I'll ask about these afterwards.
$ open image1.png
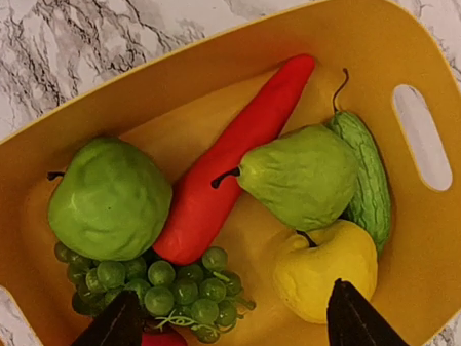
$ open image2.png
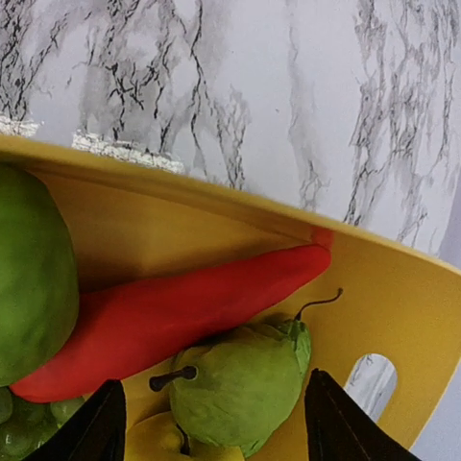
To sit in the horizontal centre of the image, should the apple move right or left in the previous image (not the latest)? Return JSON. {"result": "left"}
